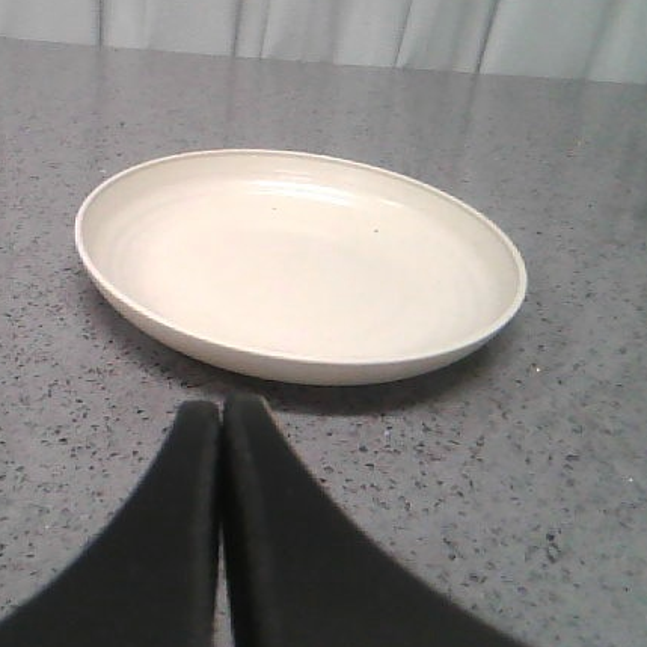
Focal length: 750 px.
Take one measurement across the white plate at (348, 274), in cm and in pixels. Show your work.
Physical size ~ 18.2 cm
Edge pixels: (75, 236), (523, 299)
Apparent size = sqrt((523 - 75)**2 + (299 - 236)**2) = 452 px
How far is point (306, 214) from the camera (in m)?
0.399
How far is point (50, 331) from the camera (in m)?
0.301
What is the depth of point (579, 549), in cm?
22.5
